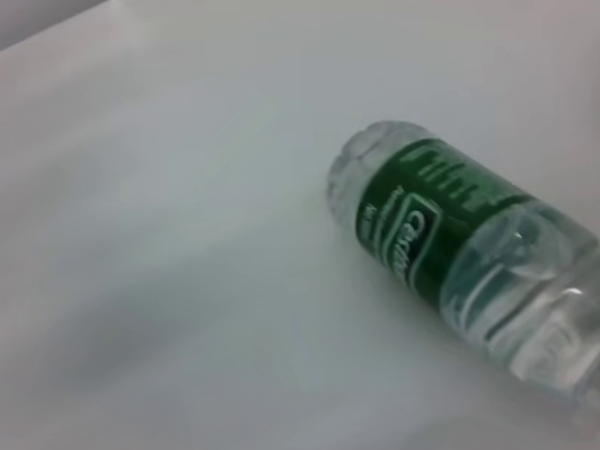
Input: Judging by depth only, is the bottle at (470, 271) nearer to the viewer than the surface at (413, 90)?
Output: yes
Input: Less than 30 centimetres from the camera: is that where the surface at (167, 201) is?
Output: no
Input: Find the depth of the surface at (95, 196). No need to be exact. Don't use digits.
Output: forty-three centimetres
